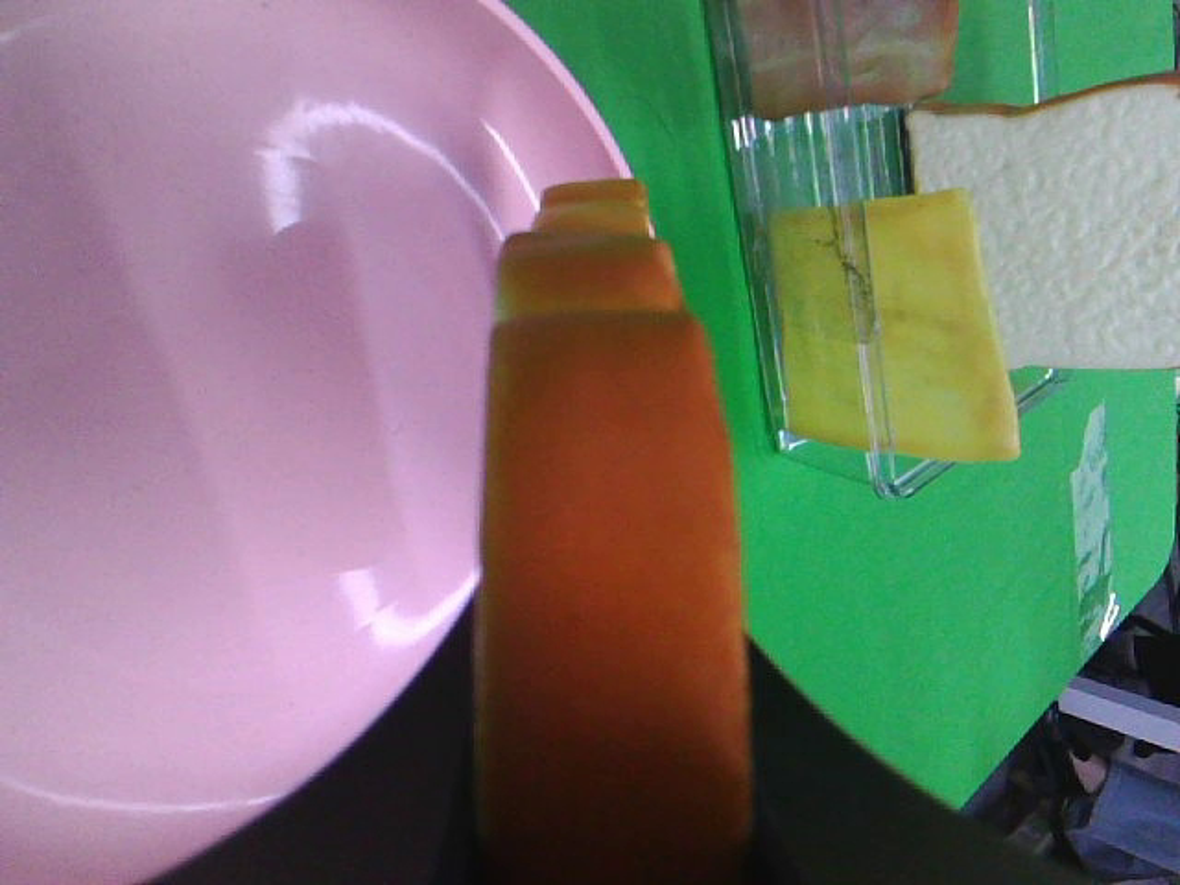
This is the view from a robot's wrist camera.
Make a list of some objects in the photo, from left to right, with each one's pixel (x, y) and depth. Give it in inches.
pink plate: [247, 247], 7.8 in
clear plastic container: [841, 157], 10.5 in
pink ham slice: [898, 50], 9.5 in
yellow cheese slice: [950, 397], 10.5 in
white bread slice: [1075, 196], 12.7 in

